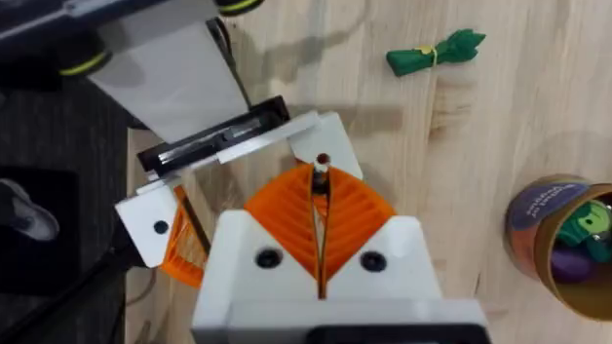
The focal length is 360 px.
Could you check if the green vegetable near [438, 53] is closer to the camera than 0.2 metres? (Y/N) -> N
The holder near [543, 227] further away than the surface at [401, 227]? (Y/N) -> Y
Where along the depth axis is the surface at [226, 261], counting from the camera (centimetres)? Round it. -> about 13 centimetres
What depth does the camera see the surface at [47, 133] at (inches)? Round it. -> about 50 inches
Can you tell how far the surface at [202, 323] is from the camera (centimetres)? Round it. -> about 11 centimetres
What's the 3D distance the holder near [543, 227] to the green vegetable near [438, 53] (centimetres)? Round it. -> about 21 centimetres
